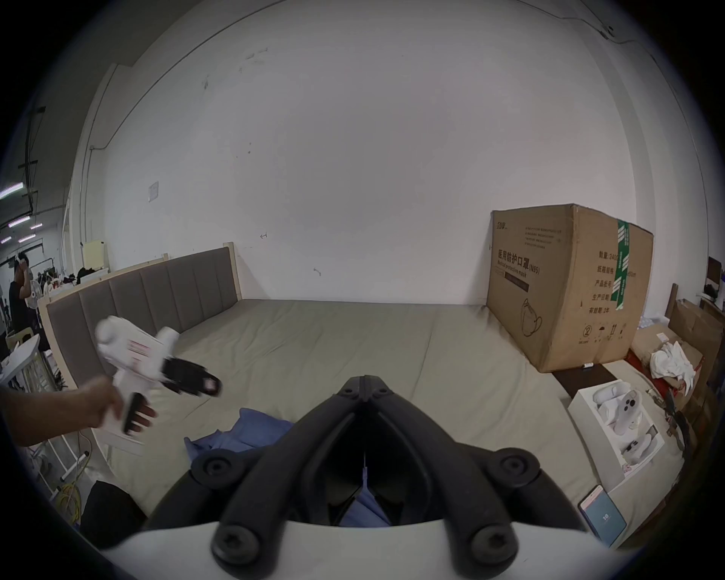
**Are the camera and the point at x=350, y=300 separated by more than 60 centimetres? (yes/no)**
yes

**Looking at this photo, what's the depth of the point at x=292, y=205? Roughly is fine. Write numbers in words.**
one hundred eight centimetres

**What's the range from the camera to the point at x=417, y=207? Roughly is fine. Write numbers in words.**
ninety-eight centimetres

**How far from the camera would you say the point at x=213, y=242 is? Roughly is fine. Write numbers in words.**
one hundred twenty-four centimetres

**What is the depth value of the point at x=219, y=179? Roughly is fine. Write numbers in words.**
one hundred ten centimetres

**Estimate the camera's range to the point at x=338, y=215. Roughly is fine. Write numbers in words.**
one hundred six centimetres

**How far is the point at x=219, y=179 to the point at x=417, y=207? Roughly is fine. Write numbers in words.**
one hundred twenty-seven centimetres

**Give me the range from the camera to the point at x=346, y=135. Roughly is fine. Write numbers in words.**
ninety-two centimetres

